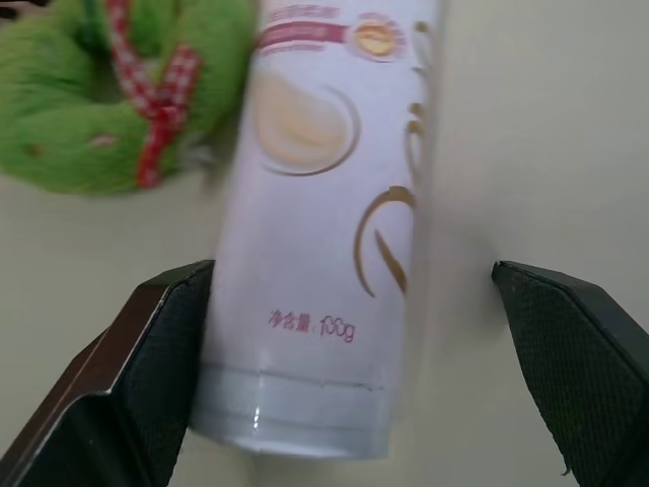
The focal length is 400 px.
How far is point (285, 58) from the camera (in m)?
0.10
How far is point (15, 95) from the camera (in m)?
0.10
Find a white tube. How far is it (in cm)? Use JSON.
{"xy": [302, 345], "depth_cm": 7.8}
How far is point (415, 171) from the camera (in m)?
0.10
